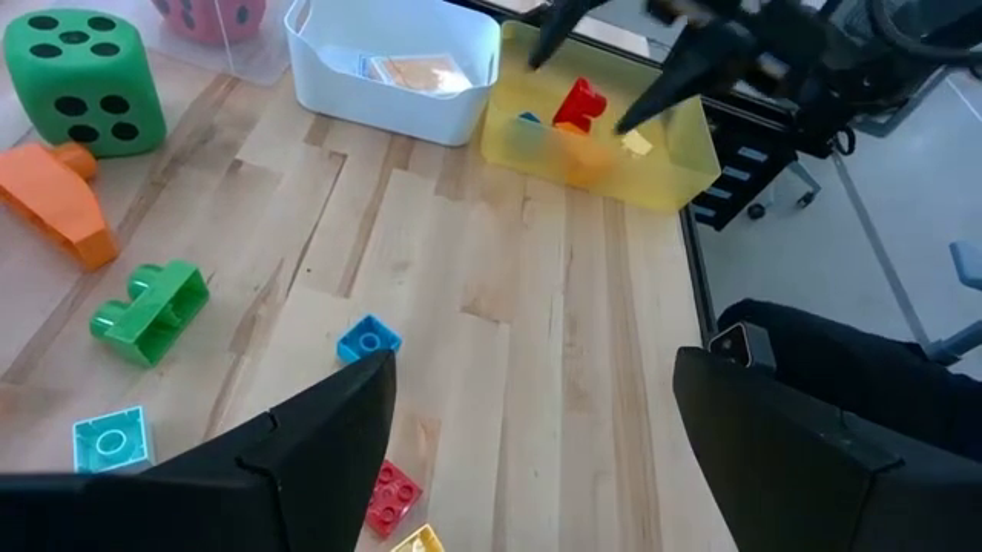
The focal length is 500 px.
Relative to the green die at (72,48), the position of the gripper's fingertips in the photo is lower.
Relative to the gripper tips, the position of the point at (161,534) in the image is lower.
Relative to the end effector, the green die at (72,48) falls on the left.
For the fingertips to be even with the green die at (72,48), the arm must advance 0.282 m.
